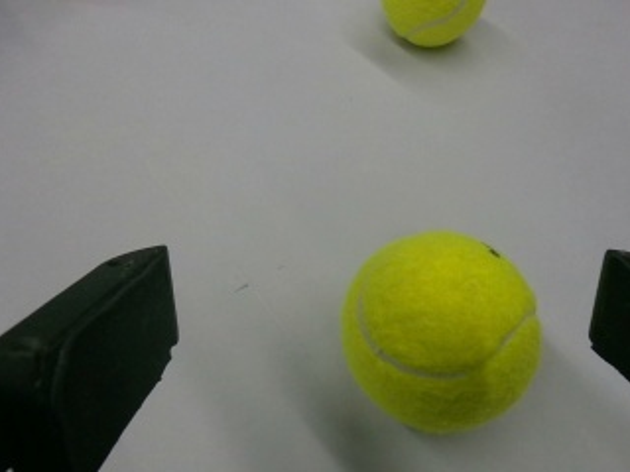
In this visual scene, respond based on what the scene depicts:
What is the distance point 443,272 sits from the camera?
0.395ft

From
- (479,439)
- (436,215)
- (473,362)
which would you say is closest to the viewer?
(473,362)

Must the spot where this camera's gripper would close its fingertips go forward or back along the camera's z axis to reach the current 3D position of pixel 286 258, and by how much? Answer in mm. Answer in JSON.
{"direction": "forward", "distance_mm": 85}

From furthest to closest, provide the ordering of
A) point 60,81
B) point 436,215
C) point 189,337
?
point 60,81, point 436,215, point 189,337

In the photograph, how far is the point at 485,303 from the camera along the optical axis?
0.377 feet

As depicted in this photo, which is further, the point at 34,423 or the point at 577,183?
the point at 577,183

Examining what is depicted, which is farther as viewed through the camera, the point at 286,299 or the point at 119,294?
the point at 286,299

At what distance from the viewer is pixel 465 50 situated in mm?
277

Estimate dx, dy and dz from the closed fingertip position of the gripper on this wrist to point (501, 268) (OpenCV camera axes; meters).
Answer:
(0.038, 0.003, 0.012)

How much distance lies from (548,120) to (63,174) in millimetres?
267

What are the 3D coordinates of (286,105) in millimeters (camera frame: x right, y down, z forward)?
(-16, -76, 250)

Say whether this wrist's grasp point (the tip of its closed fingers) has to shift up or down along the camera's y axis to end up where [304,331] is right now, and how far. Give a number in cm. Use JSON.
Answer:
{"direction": "down", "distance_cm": 3.3}

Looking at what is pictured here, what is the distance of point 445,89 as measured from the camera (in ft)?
0.84

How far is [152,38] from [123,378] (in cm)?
27.2

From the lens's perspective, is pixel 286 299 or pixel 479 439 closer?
pixel 479 439

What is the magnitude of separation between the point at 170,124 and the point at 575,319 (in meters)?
0.23

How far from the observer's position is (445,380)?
11.4 centimetres

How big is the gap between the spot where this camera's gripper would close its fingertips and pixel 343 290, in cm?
7.8

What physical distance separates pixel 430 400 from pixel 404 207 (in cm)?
11.1

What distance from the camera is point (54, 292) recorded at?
0.626ft

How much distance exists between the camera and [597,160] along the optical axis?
22.4 cm

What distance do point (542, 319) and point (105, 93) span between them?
263mm

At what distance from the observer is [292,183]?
219 mm

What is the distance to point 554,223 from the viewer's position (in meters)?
0.20

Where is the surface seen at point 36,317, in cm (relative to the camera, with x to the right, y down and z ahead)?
(-4.0, 1.2, 6.4)

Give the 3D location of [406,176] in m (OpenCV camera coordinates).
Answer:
(0.048, -0.031, 0.221)

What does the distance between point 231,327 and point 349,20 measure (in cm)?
22.8
